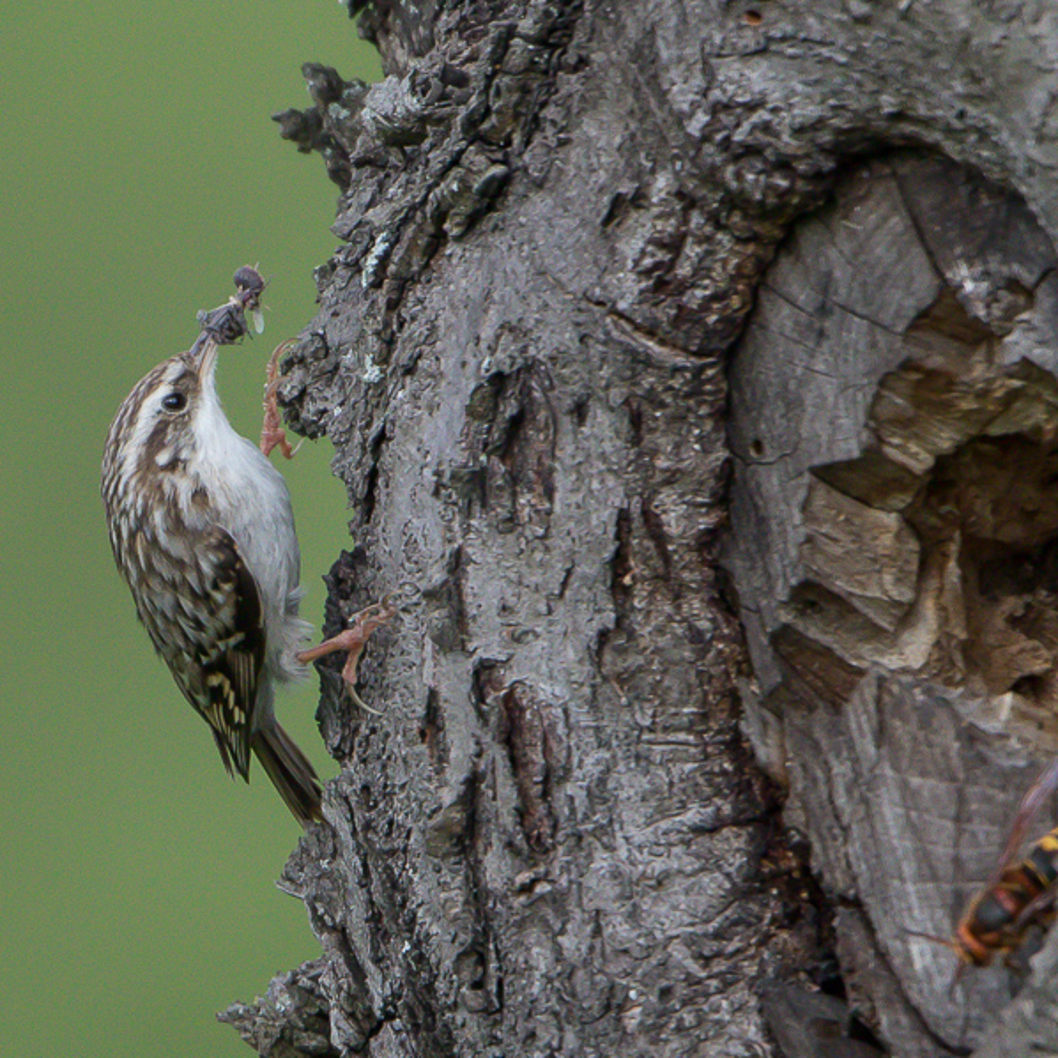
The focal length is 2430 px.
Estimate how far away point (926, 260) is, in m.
0.407
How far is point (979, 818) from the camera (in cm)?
41.5
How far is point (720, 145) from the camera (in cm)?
41.6
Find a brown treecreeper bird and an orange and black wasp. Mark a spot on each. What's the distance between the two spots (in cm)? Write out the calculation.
Brown treecreeper bird: at (216, 551), depth ≈ 62.7 cm
Orange and black wasp: at (1016, 883), depth ≈ 39.7 cm
Difference in the image plane ≈ 16.4 cm
Depth difference = 62.7 - 39.7 = 23.0 cm
Distance = √(difference in the image plane² + depth difference²) = √(16.4² + 23.0²) = 28.2 cm
